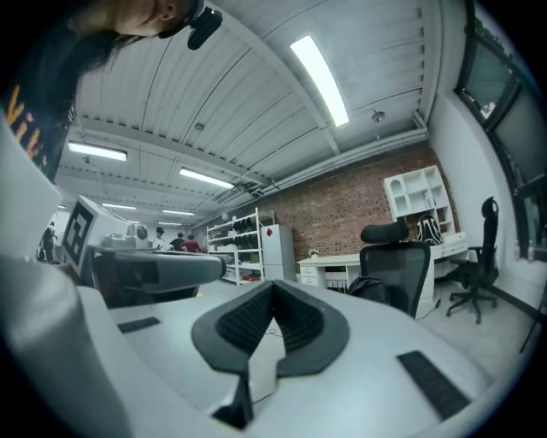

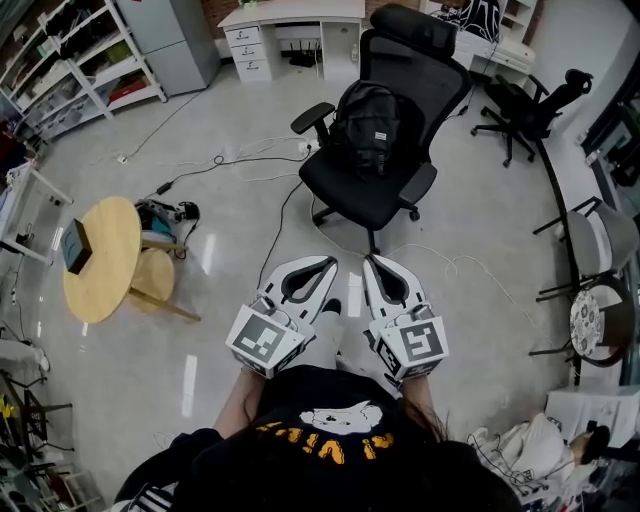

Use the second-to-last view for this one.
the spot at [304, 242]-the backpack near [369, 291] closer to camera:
The backpack near [369, 291].
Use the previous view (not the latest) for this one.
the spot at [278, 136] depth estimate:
1.9m.
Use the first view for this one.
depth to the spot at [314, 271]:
2.0m.
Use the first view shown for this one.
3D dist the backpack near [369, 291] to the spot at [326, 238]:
2.0m.
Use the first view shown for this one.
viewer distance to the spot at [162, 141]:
1.5m.
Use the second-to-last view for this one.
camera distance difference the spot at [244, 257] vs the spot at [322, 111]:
2.1m.
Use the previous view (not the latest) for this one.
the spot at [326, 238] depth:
2.5m.
